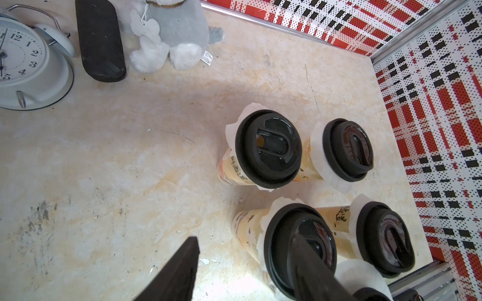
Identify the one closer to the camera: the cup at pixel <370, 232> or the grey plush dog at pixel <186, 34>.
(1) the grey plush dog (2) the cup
(2)
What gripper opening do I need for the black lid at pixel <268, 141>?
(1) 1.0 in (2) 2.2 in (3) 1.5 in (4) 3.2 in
(4)
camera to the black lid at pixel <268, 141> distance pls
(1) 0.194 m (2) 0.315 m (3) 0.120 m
(1)
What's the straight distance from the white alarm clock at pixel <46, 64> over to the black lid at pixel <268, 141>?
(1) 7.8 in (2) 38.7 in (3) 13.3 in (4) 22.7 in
(3)
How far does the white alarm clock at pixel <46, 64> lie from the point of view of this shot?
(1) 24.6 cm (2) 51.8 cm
(1)
